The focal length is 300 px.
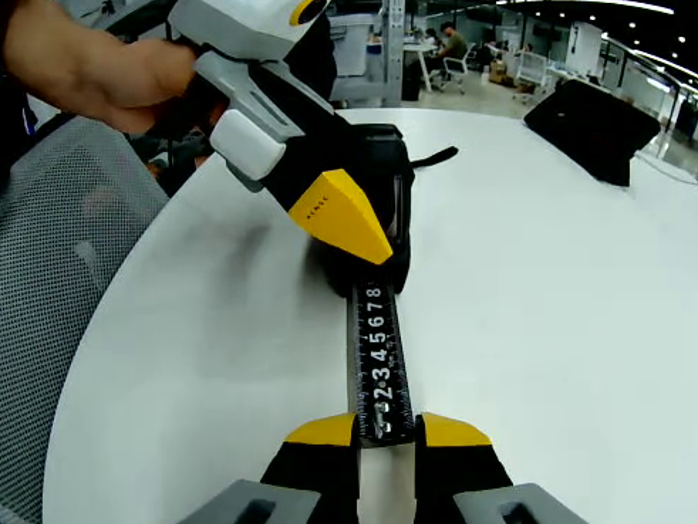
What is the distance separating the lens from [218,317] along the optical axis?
0.178 m

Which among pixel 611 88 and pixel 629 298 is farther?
pixel 611 88

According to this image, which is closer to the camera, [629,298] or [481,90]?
[629,298]

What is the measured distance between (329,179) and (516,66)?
212.10 inches

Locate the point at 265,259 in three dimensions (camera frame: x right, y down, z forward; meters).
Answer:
(-0.062, -0.002, 0.215)

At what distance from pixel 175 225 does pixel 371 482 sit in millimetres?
274

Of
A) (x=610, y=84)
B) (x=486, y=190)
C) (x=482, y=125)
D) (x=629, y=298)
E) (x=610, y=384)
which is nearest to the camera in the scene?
(x=610, y=384)

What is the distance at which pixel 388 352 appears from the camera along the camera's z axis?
0.128m

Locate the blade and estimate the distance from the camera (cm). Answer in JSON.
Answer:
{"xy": [376, 361], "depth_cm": 12.5}

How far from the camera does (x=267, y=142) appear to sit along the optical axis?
118 mm

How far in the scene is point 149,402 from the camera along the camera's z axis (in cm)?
13.4

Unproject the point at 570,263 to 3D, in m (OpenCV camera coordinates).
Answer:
(0.173, 0.000, 0.190)

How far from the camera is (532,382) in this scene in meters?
0.130

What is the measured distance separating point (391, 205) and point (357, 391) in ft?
0.312

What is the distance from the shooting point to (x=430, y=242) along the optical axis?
0.710 ft

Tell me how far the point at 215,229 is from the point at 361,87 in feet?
2.785

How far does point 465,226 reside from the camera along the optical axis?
22.7 cm

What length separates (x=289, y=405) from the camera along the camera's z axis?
0.136 meters
